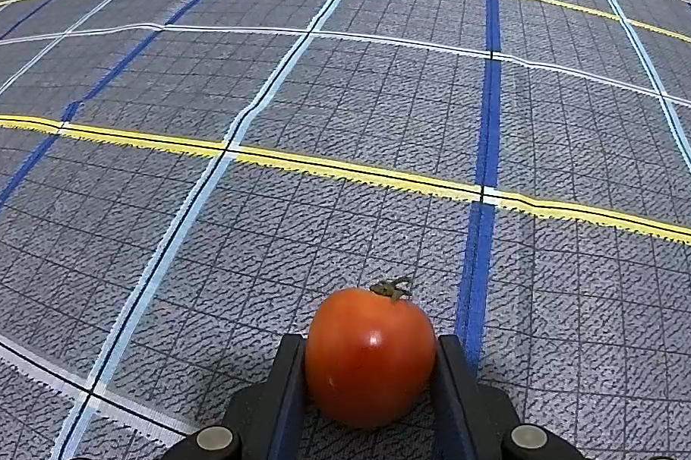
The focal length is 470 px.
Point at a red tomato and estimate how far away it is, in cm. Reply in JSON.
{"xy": [370, 357], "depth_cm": 10.0}
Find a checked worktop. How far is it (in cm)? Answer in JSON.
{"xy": [598, 141], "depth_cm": 19.0}
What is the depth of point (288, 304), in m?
0.140
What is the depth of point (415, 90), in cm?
21.1
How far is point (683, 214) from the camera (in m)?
0.162
